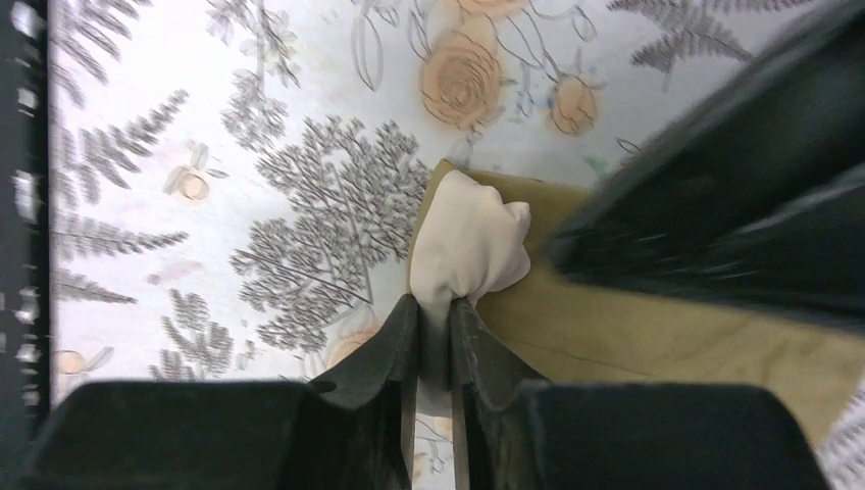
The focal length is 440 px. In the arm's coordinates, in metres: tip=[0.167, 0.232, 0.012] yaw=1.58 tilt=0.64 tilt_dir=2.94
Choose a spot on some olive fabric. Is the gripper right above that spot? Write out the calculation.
Olive fabric: at (593, 334)
Where the gripper would land: (430, 293)
Offset right in the image ≈ 0.061 m
Offset up in the image ≈ -0.019 m
Image right, in the arm's axes = (cos(yaw), sin(yaw)) = (cos(1.58), sin(1.58)) = (-0.009, 1.000)
Image up, in the arm's axes = (-sin(yaw), cos(yaw)) = (-1.000, -0.009)
Move = offset right × image right + offset up × image up = 0.061 × (-0.009, 1.000) + (-0.019) × (-1.000, -0.009) = (0.018, 0.061) m
Target = tip + move = (0.167, 0.232) + (0.018, 0.061) = (0.185, 0.293) m
Length of the move = √(0.018² + 0.061²) = 0.064 m
Lined up (within 0.02 m)? 0.064 ≥ 0.02, so no
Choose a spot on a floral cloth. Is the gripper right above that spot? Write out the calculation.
Floral cloth: at (259, 117)
Where the gripper would land: (430, 293)
Offset right in the image ≈ -0.052 m
Offset up in the image ≈ 0.060 m
Image right, in the arm's axes = (cos(yaw), sin(yaw)) = (cos(1.58), sin(1.58)) = (-0.009, 1.000)
Image up, in the arm's axes = (-sin(yaw), cos(yaw)) = (-1.000, -0.009)
Move = offset right × image right + offset up × image up = -0.052 × (-0.009, 1.000) + 0.060 × (-1.000, -0.009) = (-0.060, -0.053) m
Target = tip + move = (0.167, 0.232) + (-0.060, -0.053) = (0.107, 0.179) m
Length of the move = √((-0.060)² + (-0.053)²) = 0.080 m
Lined up (within 0.02 m)? 0.080 ≥ 0.02, so no
